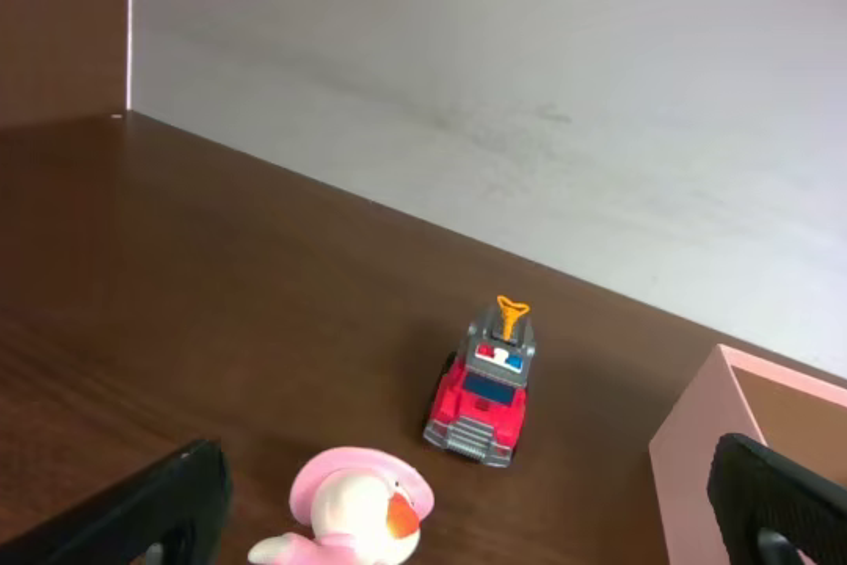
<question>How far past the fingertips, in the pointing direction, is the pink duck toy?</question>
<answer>0.087 metres</answer>
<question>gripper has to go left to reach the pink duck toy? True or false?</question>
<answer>true</answer>
